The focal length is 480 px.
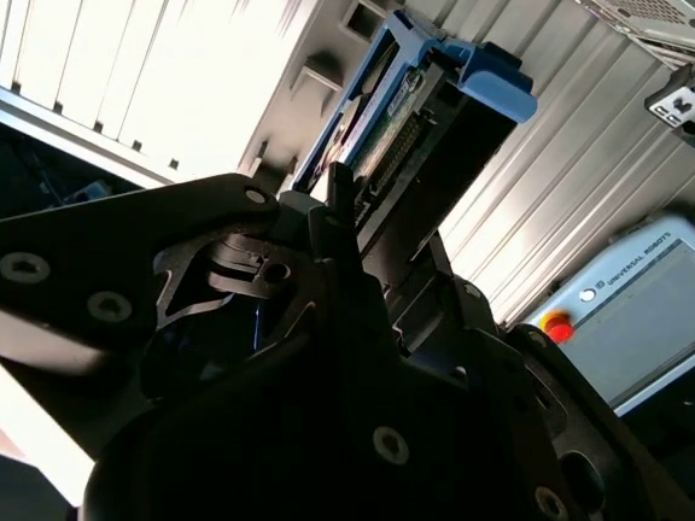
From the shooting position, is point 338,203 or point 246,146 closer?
point 338,203

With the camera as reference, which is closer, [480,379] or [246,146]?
[480,379]

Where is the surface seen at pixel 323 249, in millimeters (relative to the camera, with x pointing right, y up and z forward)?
(-5, 3, 109)

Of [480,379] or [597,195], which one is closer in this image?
[480,379]

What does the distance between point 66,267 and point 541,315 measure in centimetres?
55.4

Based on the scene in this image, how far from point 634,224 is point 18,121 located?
652mm

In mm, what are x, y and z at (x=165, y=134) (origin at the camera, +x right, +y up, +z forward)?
(-181, 126, 468)

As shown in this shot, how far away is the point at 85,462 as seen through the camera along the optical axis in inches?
2.43

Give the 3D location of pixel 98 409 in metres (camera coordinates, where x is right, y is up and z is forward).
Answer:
(-0.035, -0.021, 0.067)

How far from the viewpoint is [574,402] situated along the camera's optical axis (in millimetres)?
109

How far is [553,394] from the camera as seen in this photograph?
11.1 centimetres

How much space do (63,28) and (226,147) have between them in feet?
0.570

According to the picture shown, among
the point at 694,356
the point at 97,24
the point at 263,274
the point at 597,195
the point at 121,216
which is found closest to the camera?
the point at 121,216

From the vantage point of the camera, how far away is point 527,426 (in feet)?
0.276

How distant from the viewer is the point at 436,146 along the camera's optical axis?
126 mm

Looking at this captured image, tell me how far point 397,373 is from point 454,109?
75mm

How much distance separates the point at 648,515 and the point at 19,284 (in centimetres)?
10.9

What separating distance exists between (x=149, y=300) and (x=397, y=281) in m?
0.083

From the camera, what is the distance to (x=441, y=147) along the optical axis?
0.126 m

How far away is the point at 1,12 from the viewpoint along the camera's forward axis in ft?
1.326

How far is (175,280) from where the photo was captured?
95 millimetres

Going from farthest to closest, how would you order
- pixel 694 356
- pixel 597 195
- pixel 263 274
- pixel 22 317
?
pixel 694 356 > pixel 597 195 > pixel 263 274 > pixel 22 317

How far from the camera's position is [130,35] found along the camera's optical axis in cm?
41.7
